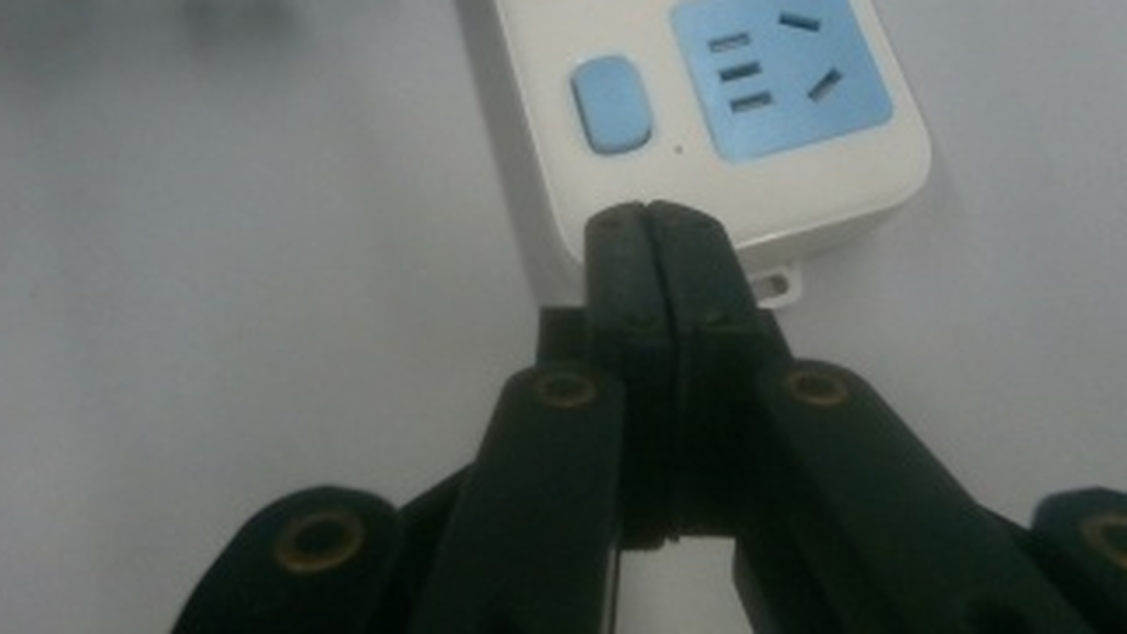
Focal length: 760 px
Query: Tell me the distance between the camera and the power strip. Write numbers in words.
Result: six inches
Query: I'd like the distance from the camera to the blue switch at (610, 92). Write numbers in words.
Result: six inches
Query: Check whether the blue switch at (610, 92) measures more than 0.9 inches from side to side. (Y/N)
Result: N
